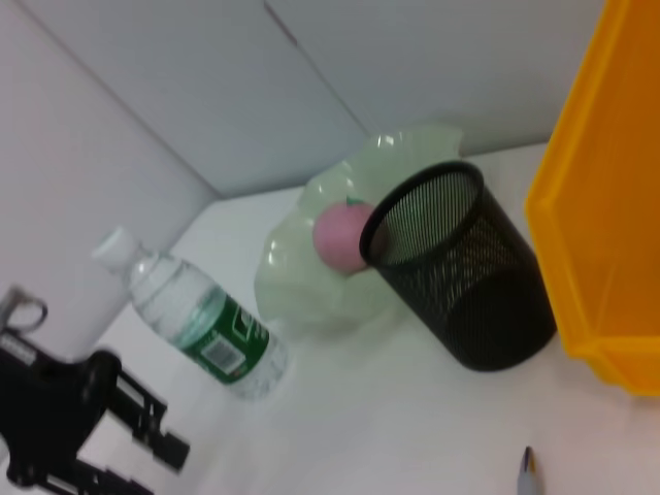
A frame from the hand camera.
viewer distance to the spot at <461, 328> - 36.5 centimeters.
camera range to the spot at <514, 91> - 49.7 centimeters.
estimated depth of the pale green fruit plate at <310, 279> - 57.1 centimeters.
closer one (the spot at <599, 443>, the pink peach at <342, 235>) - The spot at <599, 443>.
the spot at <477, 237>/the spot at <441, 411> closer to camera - The spot at <477, 237>.
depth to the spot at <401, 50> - 52.7 centimeters.
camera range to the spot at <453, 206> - 38.6 centimeters.
